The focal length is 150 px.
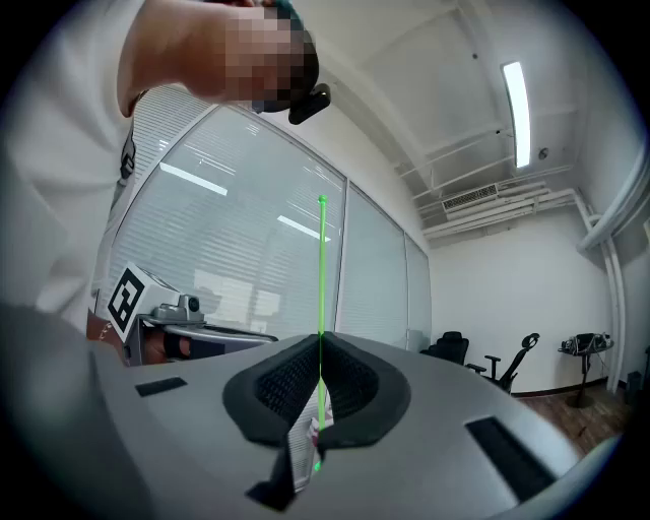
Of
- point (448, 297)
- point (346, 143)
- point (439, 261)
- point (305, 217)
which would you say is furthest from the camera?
point (439, 261)

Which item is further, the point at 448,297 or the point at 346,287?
the point at 448,297

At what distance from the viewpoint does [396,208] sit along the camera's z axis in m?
1.926

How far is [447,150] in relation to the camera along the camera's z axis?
5.480 ft

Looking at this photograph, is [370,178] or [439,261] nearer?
[370,178]

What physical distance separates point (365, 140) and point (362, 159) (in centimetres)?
60.3

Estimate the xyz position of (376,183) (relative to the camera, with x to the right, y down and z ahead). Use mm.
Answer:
(626, -891, 1697)

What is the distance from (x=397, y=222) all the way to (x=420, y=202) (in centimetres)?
151.1

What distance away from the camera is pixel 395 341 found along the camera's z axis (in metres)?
1.301

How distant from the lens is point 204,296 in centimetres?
53.3

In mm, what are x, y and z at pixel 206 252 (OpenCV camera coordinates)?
(-505, -21, 568)

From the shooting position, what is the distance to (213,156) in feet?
2.059

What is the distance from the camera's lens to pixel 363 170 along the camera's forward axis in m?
1.561

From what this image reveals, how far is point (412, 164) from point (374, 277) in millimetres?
2148

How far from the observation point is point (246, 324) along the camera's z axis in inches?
24.22

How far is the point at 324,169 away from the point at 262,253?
34.08 inches

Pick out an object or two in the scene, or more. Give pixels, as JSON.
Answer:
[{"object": "star stick", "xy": [321, 290]}]

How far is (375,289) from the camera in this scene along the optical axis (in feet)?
4.027
